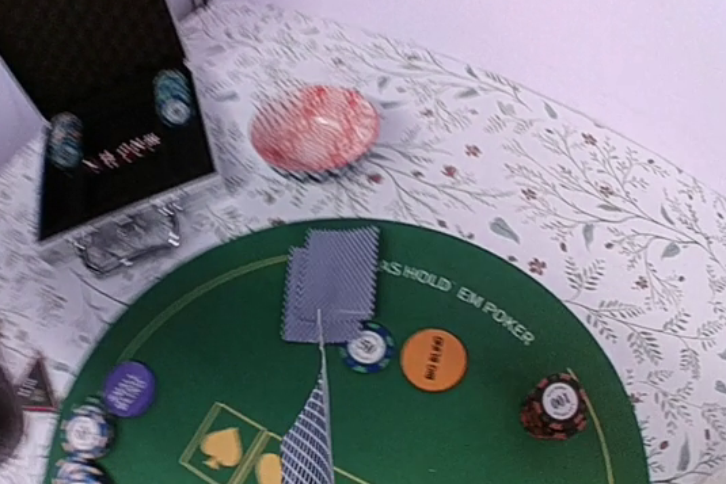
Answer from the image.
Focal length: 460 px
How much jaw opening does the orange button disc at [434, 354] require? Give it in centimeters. 5.0 centimeters
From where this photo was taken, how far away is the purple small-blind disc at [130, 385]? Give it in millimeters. 344 millimeters
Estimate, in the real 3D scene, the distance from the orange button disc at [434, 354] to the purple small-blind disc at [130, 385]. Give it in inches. 9.5 inches
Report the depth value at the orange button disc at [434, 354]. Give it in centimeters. 33.9 centimeters
